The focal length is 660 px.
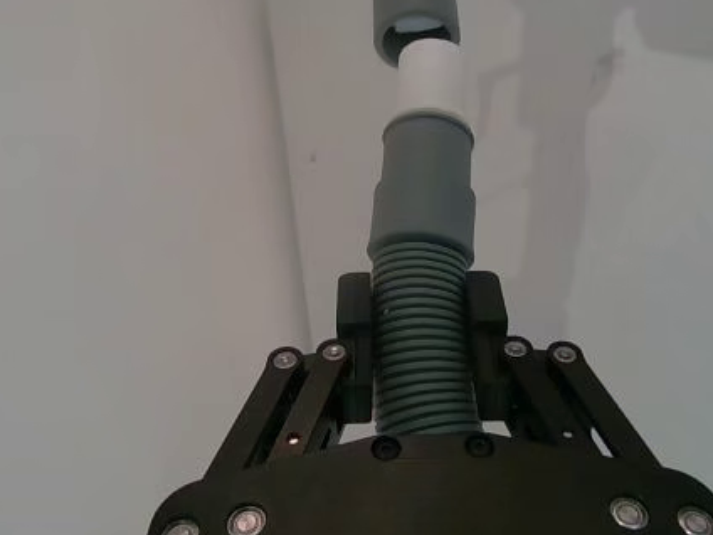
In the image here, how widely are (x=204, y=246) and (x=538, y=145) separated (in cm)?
27.5

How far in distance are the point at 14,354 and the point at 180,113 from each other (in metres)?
0.265

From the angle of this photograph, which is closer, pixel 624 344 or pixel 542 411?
pixel 542 411

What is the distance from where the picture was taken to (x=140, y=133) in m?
0.528

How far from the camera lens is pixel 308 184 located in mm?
566

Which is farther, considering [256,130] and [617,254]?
[256,130]

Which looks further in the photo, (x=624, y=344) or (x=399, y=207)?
(x=624, y=344)

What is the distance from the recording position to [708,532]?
0.107 meters

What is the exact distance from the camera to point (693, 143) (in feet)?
1.119

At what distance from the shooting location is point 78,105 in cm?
49.1

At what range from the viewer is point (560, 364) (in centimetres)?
15.6

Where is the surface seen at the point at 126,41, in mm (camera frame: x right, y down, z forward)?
(-191, -189, 548)

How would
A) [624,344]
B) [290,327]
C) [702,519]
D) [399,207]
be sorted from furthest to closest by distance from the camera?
[290,327] > [624,344] > [399,207] > [702,519]

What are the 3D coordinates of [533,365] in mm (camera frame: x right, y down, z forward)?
(42, 23, 158)

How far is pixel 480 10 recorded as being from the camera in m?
0.489

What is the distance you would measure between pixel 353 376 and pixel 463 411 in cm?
2.8

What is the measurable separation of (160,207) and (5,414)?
0.664ft

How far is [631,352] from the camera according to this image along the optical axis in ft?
1.062

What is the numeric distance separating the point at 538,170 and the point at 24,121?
1.126 feet

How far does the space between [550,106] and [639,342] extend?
17.1 centimetres

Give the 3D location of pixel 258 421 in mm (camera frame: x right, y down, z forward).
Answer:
(-21, 33, 147)

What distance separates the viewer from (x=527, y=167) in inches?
16.34

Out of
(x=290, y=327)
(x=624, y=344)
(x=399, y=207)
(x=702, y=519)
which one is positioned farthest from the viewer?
(x=290, y=327)
